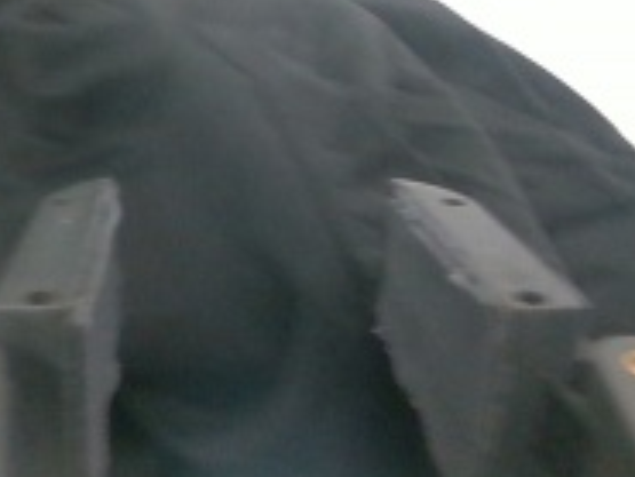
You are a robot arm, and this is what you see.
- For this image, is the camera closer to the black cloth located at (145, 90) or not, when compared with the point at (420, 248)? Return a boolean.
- false
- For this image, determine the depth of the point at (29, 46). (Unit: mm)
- I'd estimate 126 mm.
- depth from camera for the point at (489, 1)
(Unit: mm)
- Its depth is about 280 mm.
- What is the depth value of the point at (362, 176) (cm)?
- It's roughly 12.6 cm from the lens.
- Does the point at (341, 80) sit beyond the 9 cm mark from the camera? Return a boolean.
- true
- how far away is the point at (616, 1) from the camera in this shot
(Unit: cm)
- The point at (616, 1) sits about 28.7 cm away.
